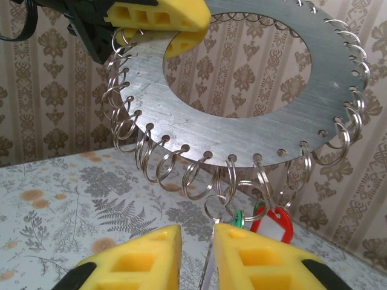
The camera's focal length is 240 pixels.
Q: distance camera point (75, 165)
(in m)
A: approx. 0.626m
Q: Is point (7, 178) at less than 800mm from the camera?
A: yes
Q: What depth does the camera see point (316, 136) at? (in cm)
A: approx. 11.0cm
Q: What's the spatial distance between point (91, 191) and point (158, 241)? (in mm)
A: approx. 516mm
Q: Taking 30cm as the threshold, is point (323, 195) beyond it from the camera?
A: yes
